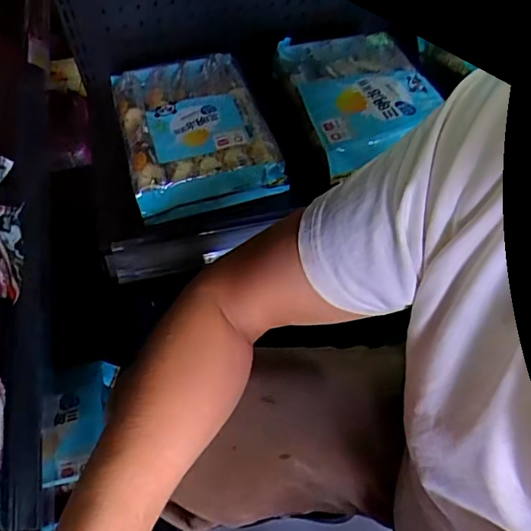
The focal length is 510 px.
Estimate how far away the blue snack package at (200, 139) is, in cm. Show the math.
Opposite edges: (180, 61), (215, 210)
Real span ≈ 21.1 cm
Span in pixels = √((215 − 180)² + (210 − 61)²) = 153 px
Depth = focal length × real span ÷ span in pixels = 510 × 21.1 ÷ 153 = 70.3 cm
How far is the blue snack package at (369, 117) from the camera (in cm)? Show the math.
Opposite edges: (285, 37), (368, 162)
Real span ≈ 21.1 cm
Span in pixels = √((368 − 285)² + (162 − 37)²) = 150 px
Depth = focal length × real span ÷ span in pixels = 510 × 21.1 ÷ 150 = 71.7 cm
